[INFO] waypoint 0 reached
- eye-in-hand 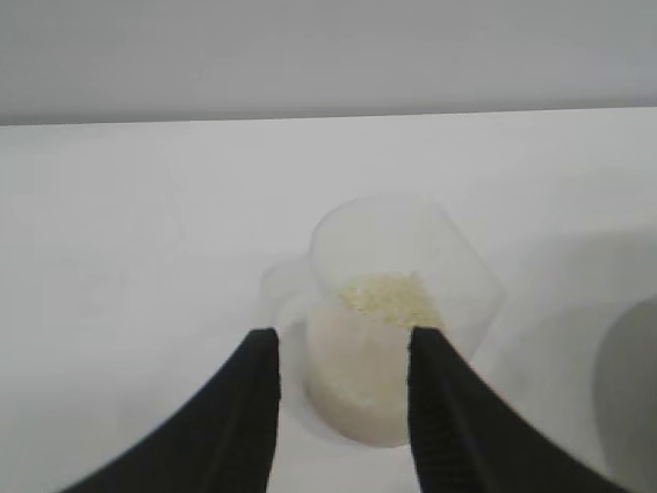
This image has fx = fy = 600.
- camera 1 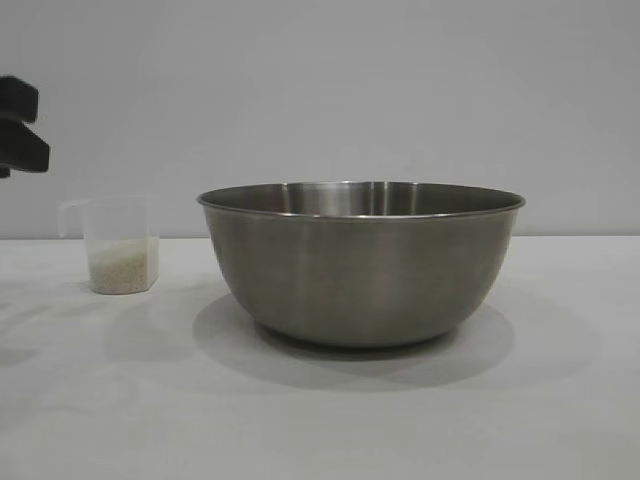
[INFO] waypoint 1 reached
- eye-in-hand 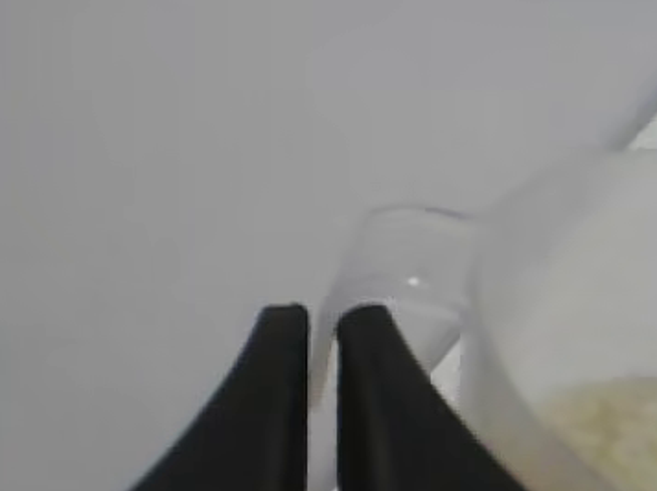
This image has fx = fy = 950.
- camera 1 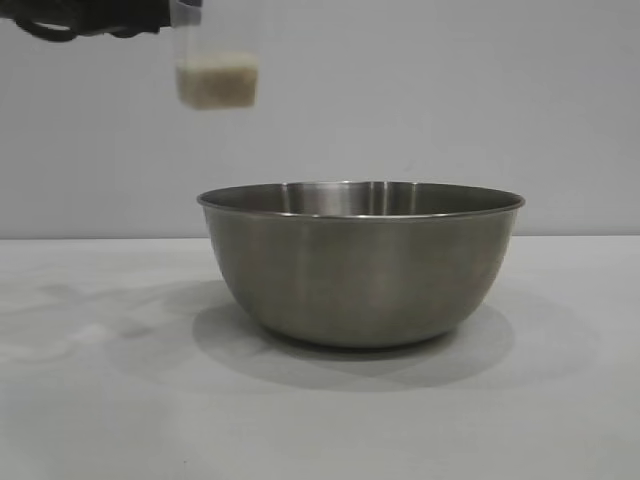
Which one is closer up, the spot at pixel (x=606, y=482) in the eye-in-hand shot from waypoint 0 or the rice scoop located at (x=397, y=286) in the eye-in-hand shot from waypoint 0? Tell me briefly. Looks like the spot at pixel (x=606, y=482) in the eye-in-hand shot from waypoint 0.
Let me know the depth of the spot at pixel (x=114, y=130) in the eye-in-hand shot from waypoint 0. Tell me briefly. 0.37 m from the camera.
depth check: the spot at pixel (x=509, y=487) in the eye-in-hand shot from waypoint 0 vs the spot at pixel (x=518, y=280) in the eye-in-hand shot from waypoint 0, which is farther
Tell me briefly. The spot at pixel (x=518, y=280) in the eye-in-hand shot from waypoint 0 is the farther one.
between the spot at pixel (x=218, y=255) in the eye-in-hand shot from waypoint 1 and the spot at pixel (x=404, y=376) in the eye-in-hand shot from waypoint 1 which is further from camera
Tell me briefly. I think the spot at pixel (x=218, y=255) in the eye-in-hand shot from waypoint 1.
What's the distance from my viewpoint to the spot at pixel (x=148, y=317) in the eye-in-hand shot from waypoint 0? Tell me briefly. It's roughly 0.27 m from the lens.
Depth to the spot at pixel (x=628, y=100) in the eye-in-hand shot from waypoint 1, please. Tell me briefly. That's 0.77 m.
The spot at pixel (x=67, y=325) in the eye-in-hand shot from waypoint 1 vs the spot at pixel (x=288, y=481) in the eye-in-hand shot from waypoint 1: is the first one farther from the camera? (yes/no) yes
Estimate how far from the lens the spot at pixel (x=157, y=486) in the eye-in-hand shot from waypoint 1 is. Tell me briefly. Somewhere near 0.08 m.
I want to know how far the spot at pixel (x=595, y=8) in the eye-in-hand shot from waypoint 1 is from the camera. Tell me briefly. The depth is 0.72 m.
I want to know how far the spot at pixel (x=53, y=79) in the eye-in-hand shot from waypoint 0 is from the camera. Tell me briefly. I'd estimate 0.37 m.
